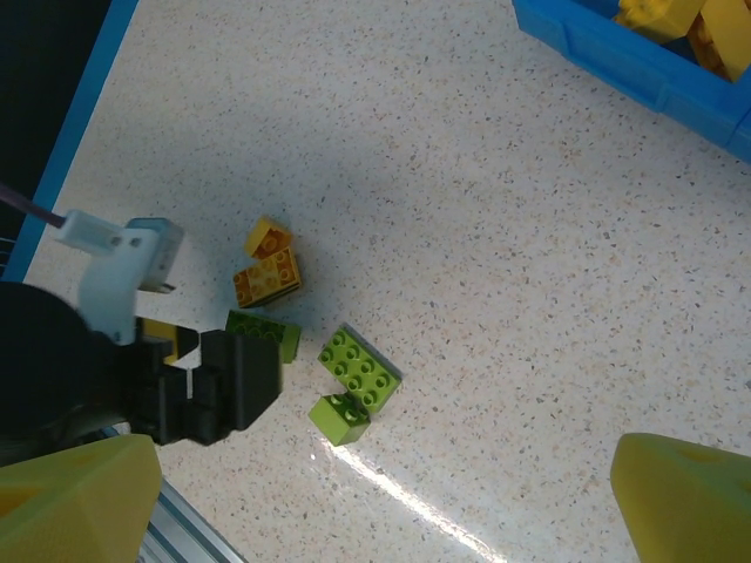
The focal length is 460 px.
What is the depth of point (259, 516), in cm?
37.3
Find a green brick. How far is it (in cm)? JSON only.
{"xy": [369, 381], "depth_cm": 33.9}
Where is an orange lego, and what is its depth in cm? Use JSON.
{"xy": [272, 278], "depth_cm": 37.7}
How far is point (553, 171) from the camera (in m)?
0.312
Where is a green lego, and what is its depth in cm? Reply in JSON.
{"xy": [241, 323], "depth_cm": 38.5}
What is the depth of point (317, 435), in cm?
36.1
